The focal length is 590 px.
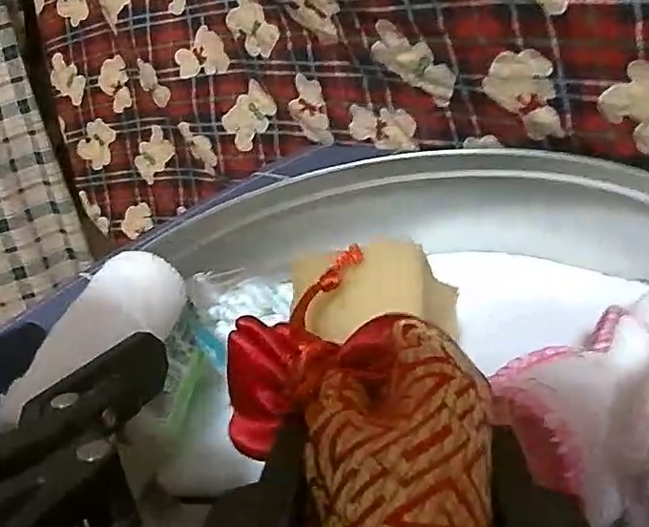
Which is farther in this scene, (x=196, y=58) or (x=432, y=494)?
(x=196, y=58)

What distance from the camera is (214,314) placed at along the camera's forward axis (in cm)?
20.7

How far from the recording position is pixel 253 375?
134 mm

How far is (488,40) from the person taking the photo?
1.248ft

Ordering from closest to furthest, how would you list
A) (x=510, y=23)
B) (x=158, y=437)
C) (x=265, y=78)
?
1. (x=158, y=437)
2. (x=510, y=23)
3. (x=265, y=78)

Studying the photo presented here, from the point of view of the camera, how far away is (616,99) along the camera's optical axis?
1.122 ft

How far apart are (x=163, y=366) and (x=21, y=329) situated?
0.06 m

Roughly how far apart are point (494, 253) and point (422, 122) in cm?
21.7

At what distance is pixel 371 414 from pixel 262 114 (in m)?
0.56

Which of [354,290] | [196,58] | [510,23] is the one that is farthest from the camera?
[196,58]

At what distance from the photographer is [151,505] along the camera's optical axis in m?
0.19

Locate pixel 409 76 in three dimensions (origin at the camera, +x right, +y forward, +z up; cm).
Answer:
(6.7, 45.7, 15.2)

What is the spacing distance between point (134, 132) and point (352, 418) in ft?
2.42

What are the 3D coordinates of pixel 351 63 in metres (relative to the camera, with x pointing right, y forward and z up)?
(0.021, 0.495, 0.176)

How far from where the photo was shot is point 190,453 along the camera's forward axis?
0.19 m

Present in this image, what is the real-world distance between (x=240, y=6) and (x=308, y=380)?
1.736 feet

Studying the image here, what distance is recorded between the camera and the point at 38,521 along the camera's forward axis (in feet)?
0.27

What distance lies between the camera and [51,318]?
365 mm

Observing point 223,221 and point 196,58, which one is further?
point 196,58

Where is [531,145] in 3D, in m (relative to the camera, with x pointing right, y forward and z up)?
(0.155, 0.421, 0.091)

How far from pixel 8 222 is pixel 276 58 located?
0.53 m

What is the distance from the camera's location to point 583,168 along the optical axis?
252mm

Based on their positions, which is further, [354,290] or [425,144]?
[425,144]
